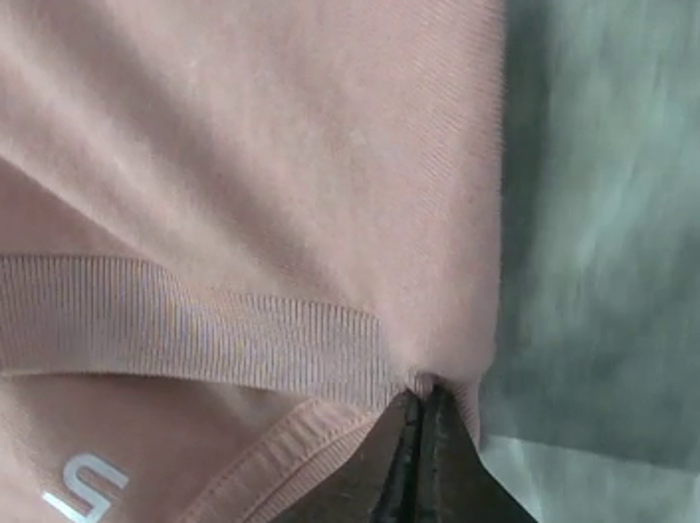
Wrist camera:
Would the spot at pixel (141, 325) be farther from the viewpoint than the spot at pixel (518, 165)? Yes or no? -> Yes
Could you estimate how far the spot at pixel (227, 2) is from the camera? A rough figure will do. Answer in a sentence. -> Along the camera's viewing axis, the spot at pixel (227, 2) is 0.13 metres out.
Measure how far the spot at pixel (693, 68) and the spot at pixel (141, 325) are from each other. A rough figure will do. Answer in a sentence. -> distance from the spot at pixel (693, 68) to the spot at pixel (141, 325) is roughly 0.12 metres
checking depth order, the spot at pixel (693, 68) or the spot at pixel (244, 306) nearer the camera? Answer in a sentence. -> Checking the spot at pixel (693, 68) against the spot at pixel (244, 306), the one with less depth is the spot at pixel (693, 68).
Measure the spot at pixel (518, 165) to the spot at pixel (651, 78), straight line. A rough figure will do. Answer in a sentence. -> The spot at pixel (651, 78) lies at a distance from the spot at pixel (518, 165) of about 0.02 metres.
